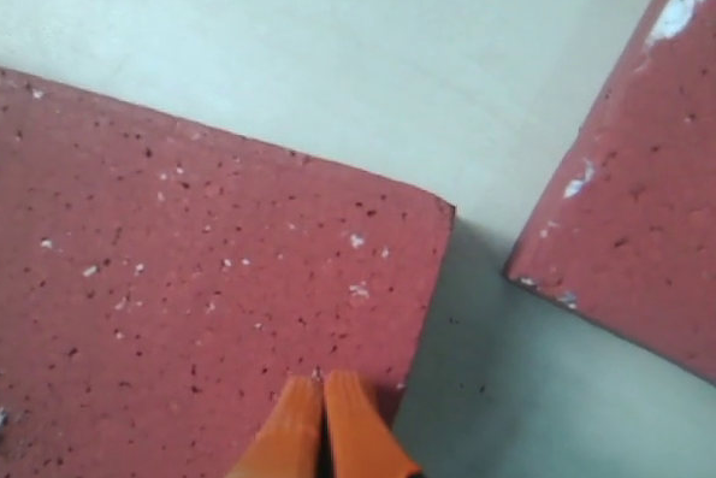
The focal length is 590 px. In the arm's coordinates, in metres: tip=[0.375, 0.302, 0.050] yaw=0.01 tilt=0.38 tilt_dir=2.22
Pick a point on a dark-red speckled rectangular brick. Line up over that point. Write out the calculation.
Dark-red speckled rectangular brick: at (151, 263)
Going straight down, the gripper lands at: (339, 400)
Offset right in the picture ≈ -0.046 m
Offset up in the picture ≈ 0.029 m
Picture right, in the arm's axes = (cos(yaw), sin(yaw)) = (cos(0.01), sin(0.01)) = (1.000, 0.010)
Picture up, in the arm's axes = (-sin(yaw), cos(yaw)) = (-0.010, 1.000)
Move = offset right × picture right + offset up × picture up = -0.046 × (1.000, 0.010) + 0.029 × (-0.010, 1.000) = (-0.046, 0.029) m
Target = tip + move = (0.375, 0.302) + (-0.046, 0.029) = (0.329, 0.331) m
Length of the move = √((-0.046)² + 0.029²) = 0.054 m
Lined up before moving (within 0.02 m)? 0.054 ≥ 0.02, so no
